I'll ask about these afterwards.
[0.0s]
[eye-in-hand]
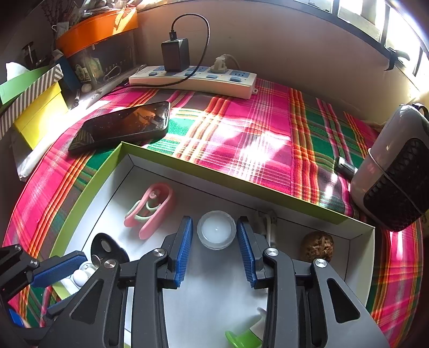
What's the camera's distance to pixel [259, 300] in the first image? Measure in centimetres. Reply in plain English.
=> The z-distance from the camera to pixel [259, 300] in the first image is 9.5 cm.
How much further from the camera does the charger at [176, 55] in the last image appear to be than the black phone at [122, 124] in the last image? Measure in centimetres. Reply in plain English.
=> Along the optical axis, the charger at [176, 55] in the last image is offset behind the black phone at [122, 124] in the last image by 3.9 cm.
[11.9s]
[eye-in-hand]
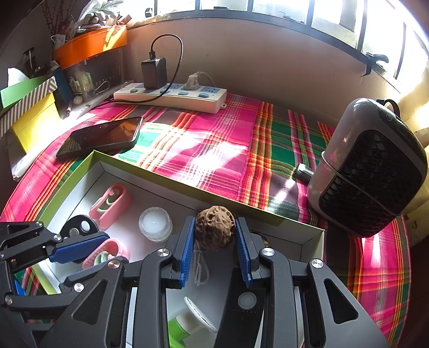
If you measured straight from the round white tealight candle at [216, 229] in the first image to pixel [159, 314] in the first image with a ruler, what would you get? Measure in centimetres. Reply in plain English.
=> A string stretched from the round white tealight candle at [216, 229] in the first image to pixel [159, 314] in the first image would measure 7.1 cm.
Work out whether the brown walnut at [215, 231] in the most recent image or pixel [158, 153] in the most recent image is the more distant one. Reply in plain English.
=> Between the brown walnut at [215, 231] in the most recent image and pixel [158, 153] in the most recent image, the one lying at greater depth is pixel [158, 153] in the most recent image.
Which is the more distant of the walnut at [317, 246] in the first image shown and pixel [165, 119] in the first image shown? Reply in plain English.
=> Of the walnut at [317, 246] in the first image shown and pixel [165, 119] in the first image shown, the one farther from the camera is pixel [165, 119] in the first image shown.
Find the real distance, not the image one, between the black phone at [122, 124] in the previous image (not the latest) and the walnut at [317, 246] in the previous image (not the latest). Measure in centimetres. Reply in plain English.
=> Between the black phone at [122, 124] in the previous image (not the latest) and the walnut at [317, 246] in the previous image (not the latest), the distance is 25.3 cm.
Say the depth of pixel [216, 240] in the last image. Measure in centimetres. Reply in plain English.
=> Pixel [216, 240] in the last image is at a depth of 10.1 cm.
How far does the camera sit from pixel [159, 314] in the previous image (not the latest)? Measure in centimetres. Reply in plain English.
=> Pixel [159, 314] in the previous image (not the latest) appears at a camera distance of 4.4 cm.
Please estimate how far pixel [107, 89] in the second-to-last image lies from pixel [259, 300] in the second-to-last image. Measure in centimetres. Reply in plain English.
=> As the crow flies, pixel [107, 89] in the second-to-last image to pixel [259, 300] in the second-to-last image is 49.5 cm.
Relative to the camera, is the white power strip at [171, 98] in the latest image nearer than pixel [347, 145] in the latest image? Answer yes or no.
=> no
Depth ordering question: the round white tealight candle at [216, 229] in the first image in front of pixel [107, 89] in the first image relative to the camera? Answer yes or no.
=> yes
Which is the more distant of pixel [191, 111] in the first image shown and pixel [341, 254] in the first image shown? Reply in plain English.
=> As for pixel [191, 111] in the first image shown and pixel [341, 254] in the first image shown, the farther away is pixel [191, 111] in the first image shown.
